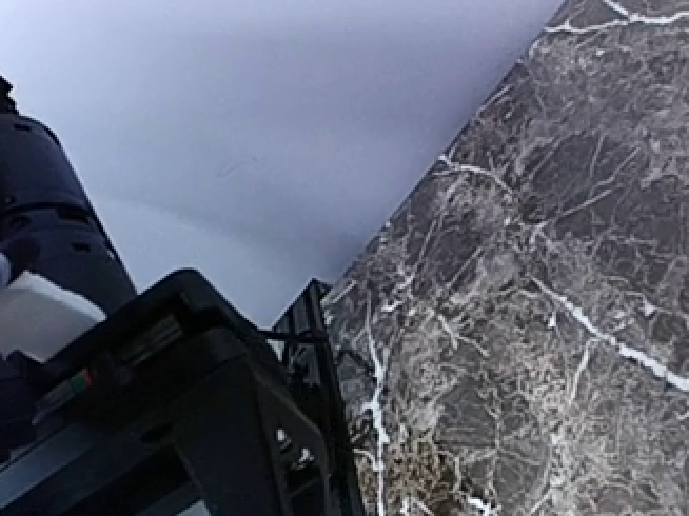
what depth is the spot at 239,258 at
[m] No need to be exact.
Approximately 0.75 metres.
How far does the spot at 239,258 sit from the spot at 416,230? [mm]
Somewhere around 206 millimetres.
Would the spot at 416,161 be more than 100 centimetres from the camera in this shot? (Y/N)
N
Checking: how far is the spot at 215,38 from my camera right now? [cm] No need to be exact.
Its depth is about 67 centimetres.
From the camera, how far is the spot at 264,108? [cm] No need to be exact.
It's 70 centimetres away.
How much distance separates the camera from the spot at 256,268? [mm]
Depth: 757 millimetres.
